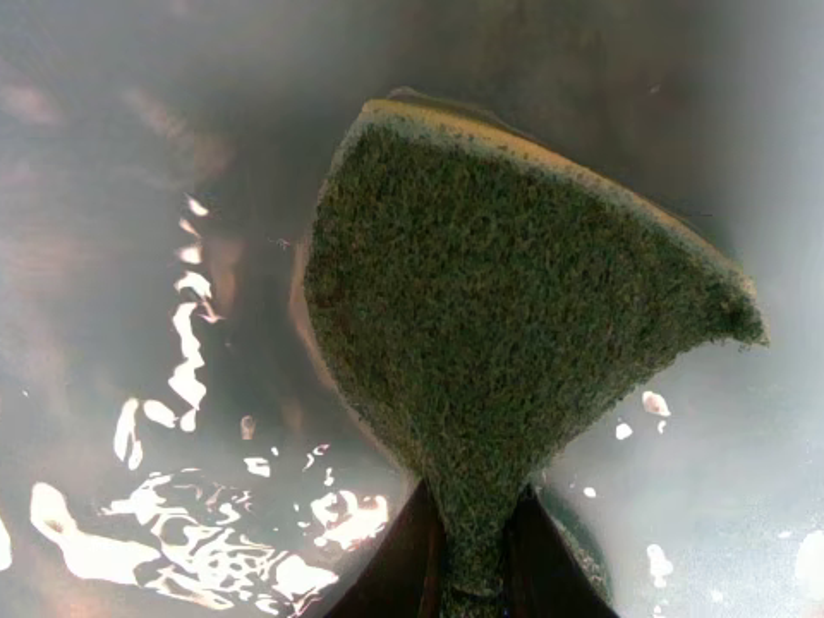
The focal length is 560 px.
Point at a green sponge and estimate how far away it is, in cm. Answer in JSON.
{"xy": [512, 289], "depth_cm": 7.6}
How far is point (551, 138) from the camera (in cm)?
8.2
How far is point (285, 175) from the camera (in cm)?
8.0
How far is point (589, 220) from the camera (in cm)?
7.6
